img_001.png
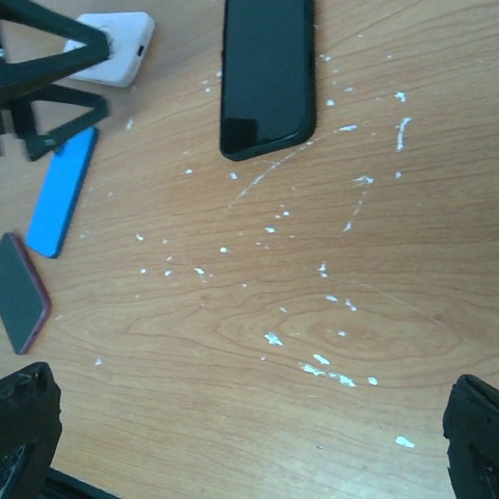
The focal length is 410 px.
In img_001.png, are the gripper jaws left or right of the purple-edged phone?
right
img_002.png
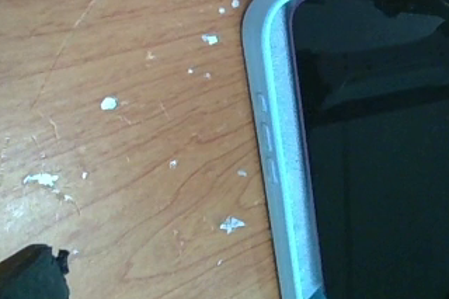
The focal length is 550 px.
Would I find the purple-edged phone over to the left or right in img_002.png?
right
